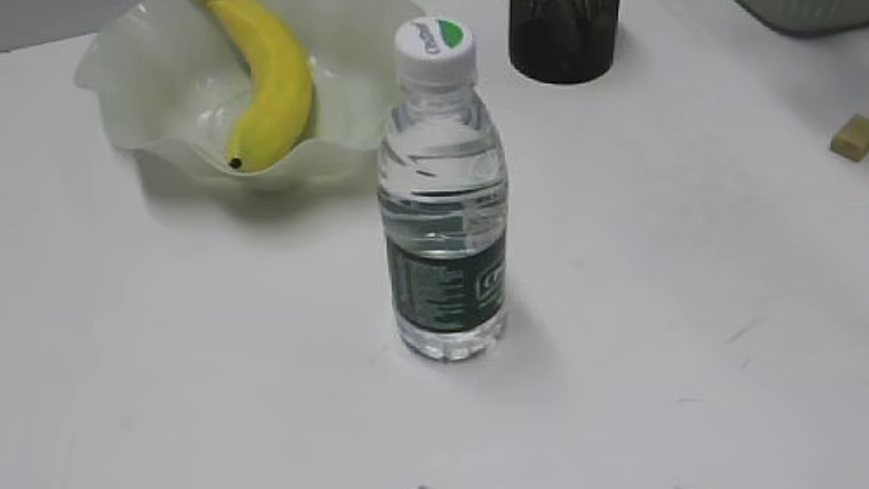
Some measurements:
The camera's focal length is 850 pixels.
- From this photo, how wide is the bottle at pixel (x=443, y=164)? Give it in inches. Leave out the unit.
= 2.1
